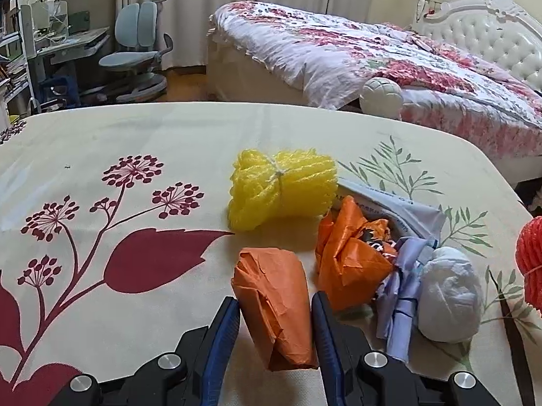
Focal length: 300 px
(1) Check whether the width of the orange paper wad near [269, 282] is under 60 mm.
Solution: Yep
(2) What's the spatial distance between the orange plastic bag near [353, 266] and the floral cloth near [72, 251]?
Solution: 177 mm
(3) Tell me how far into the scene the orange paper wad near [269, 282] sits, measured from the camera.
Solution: 115 mm
